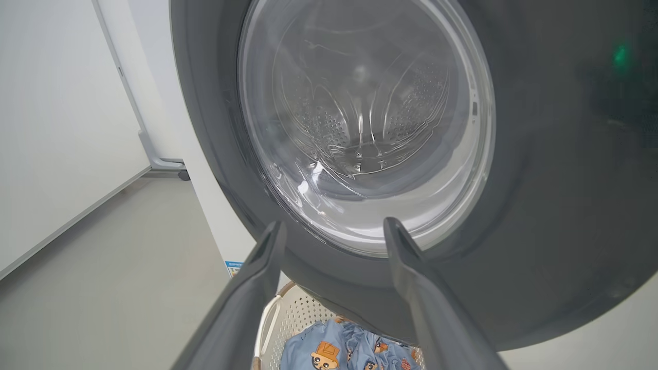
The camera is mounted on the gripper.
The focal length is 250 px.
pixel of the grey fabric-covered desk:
Not in the image
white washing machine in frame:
Y
